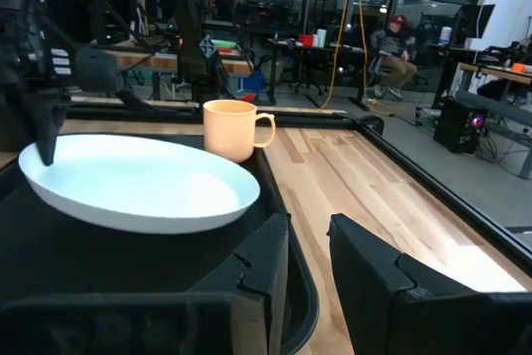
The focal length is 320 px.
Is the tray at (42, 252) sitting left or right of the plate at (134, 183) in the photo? left
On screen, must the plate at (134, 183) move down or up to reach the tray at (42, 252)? down
